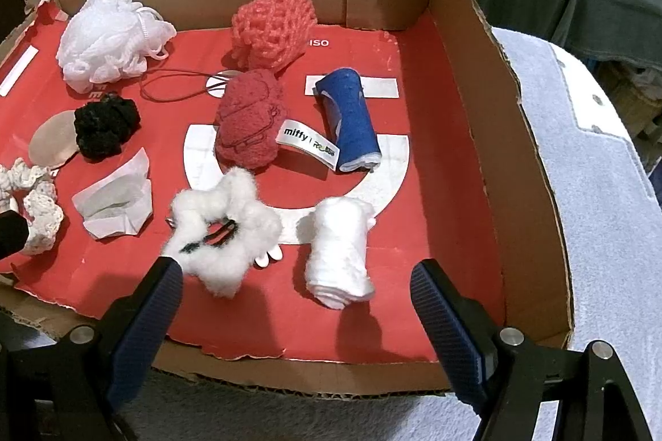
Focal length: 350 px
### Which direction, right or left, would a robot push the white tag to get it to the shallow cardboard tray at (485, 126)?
Right.

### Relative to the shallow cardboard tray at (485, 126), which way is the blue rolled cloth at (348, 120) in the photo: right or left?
Left.

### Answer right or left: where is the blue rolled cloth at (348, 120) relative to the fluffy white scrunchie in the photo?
Right.

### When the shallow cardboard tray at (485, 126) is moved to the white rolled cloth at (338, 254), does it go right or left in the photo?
Left.

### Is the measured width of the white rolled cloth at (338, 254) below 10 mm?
No.

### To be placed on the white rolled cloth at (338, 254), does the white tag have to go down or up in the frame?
Down.

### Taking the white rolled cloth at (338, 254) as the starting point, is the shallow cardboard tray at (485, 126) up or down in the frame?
Up.

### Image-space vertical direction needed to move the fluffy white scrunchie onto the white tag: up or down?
Up.

